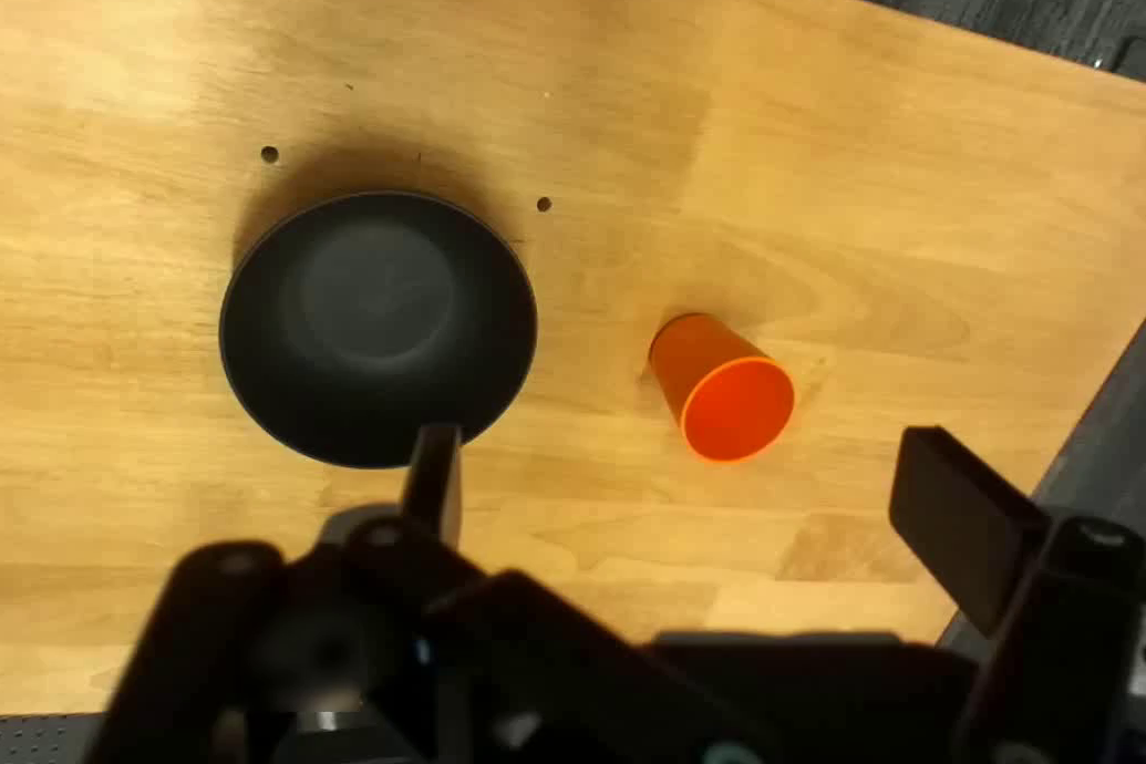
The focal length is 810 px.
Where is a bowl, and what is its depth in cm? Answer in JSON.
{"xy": [378, 310], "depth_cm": 50.8}
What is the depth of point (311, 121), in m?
0.449
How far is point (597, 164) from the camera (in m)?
0.495
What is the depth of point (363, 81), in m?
0.444
